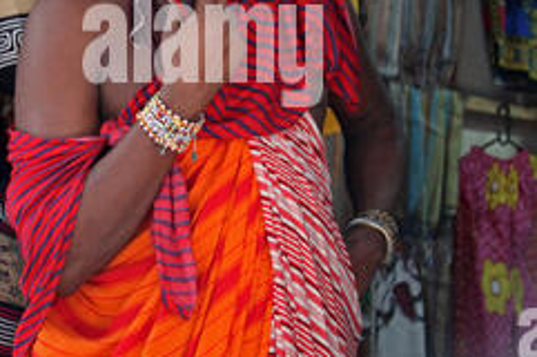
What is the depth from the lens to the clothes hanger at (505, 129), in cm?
475.0
